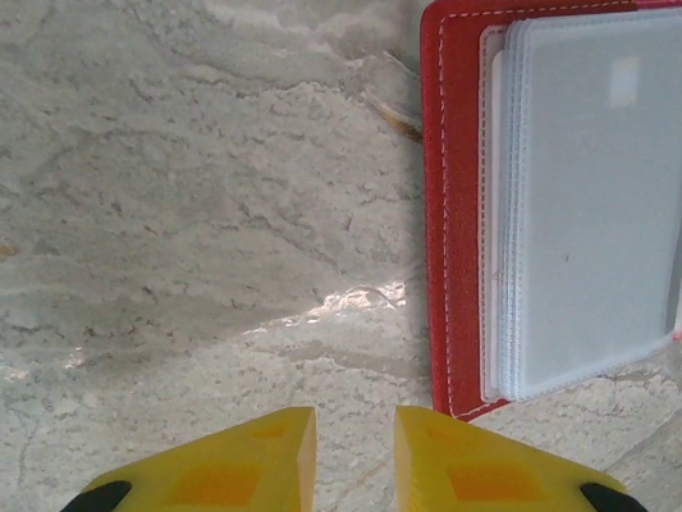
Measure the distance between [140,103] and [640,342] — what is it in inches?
5.64

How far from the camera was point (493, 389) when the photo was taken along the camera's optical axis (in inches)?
5.29

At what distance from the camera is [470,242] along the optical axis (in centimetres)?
11.7

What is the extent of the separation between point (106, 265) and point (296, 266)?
1.52 inches

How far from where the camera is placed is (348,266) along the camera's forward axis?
11.7 centimetres

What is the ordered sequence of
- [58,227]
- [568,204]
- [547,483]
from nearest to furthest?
1. [547,483]
2. [58,227]
3. [568,204]

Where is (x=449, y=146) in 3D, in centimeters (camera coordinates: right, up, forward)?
(2.3, 2.4, 10.7)

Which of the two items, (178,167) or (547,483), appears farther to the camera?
(178,167)

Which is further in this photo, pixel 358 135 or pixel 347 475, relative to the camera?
pixel 347 475

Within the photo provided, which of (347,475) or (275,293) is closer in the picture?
(275,293)

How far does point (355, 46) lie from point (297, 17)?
13mm

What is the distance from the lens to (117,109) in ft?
0.299

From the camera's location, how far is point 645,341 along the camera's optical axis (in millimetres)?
143

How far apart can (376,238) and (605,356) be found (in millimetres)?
76

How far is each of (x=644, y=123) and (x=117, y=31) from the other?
11.8 centimetres

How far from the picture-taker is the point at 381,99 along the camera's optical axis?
0.350 feet

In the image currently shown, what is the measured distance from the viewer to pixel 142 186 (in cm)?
9.7

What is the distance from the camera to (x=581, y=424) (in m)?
0.164

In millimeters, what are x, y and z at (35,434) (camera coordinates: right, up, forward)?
(-64, -37, 106)

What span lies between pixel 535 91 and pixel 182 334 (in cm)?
9.2

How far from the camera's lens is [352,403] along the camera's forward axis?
0.131m

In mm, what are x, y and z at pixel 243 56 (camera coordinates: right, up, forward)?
(-19, 38, 95)

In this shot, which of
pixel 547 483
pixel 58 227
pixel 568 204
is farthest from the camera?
pixel 568 204
